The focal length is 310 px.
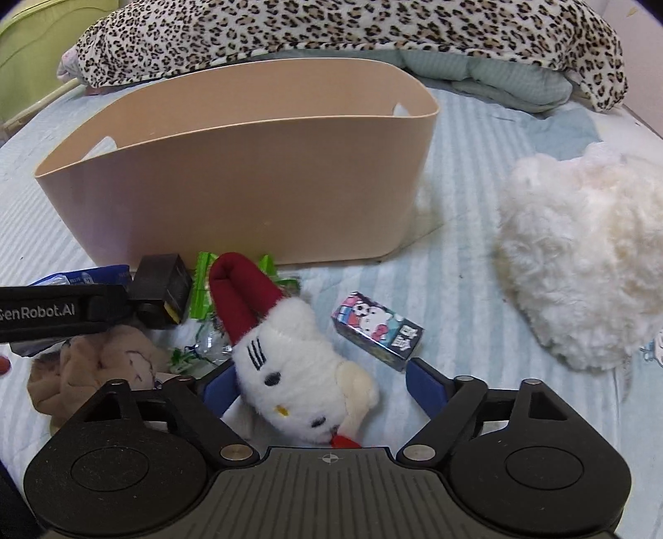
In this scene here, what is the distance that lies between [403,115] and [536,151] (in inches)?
12.34

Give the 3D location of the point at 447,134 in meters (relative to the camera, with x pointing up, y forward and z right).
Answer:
(0.213, 0.364, 0.159)

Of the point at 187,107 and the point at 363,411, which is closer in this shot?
the point at 363,411

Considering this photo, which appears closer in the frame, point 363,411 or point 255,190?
point 363,411

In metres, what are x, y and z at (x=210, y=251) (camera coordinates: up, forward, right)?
(0.027, 0.198, -0.082)

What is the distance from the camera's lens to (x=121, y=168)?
0.133 metres

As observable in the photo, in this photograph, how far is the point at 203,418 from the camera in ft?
0.226

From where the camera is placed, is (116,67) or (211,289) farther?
(116,67)

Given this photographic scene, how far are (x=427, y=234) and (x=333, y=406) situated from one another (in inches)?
6.66

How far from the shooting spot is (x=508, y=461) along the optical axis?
0.049 m

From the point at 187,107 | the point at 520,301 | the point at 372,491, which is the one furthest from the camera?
the point at 187,107

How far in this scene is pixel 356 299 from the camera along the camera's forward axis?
7.28 inches

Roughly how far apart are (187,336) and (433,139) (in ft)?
1.182

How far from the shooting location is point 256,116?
29.3 cm

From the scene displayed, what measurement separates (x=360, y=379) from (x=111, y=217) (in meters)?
0.183

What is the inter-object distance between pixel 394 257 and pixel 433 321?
59mm

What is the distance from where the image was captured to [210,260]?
19.8 centimetres

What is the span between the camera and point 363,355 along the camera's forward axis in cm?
18.7

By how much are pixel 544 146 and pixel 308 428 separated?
544 millimetres

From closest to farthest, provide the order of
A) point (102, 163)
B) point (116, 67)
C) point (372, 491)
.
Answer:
point (372, 491) < point (102, 163) < point (116, 67)

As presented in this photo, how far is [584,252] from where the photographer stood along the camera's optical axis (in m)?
0.141

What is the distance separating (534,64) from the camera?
362 mm

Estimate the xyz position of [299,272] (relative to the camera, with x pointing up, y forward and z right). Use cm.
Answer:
(1.3, 22.2, -2.3)
